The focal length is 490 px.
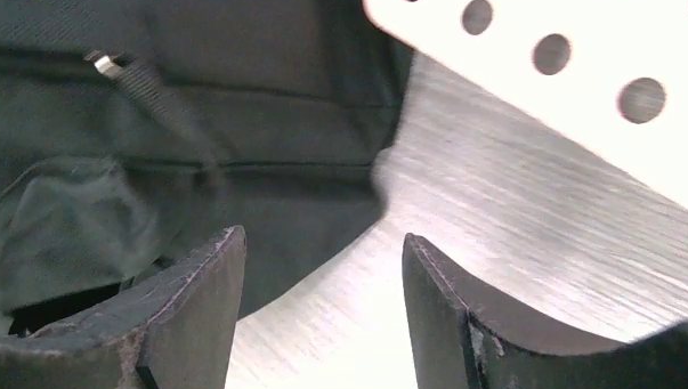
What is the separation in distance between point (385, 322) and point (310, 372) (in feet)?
0.246

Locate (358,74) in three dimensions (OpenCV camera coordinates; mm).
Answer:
(8, -68, 280)

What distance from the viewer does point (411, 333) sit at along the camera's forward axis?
0.129m

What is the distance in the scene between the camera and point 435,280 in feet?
0.341

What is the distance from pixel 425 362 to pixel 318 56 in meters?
0.178

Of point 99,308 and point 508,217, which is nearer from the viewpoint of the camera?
point 99,308

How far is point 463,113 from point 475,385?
0.237 m

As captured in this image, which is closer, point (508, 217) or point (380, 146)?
point (508, 217)

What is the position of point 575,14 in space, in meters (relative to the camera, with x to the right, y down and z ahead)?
(0.103, -0.080, 0.220)

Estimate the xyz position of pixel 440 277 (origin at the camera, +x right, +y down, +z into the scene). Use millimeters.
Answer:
(20, 17, 105)

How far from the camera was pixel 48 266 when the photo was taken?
0.226 meters

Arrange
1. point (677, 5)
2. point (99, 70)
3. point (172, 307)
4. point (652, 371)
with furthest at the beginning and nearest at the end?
point (677, 5)
point (99, 70)
point (172, 307)
point (652, 371)

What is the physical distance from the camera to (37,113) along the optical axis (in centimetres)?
16.4

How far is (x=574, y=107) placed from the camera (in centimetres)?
21.7

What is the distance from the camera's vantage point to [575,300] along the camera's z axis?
0.831ft

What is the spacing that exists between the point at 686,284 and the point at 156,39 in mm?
248

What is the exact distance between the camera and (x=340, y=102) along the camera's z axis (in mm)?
271

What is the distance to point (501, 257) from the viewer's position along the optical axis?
10.90 inches

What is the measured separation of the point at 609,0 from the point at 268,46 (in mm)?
150

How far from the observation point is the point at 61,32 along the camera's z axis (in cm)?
14.5

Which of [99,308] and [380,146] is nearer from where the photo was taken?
[99,308]

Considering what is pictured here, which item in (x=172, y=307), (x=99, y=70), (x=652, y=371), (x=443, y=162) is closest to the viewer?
(x=652, y=371)

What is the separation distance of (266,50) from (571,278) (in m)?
0.189
